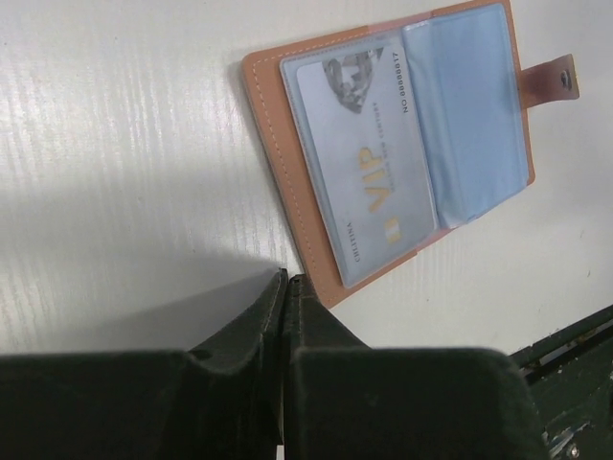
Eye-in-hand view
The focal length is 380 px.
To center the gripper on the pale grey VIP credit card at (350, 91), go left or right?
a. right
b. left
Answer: a
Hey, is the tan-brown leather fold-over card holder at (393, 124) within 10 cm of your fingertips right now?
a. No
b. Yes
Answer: b
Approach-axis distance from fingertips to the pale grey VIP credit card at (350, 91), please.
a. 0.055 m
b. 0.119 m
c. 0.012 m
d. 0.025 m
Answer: a
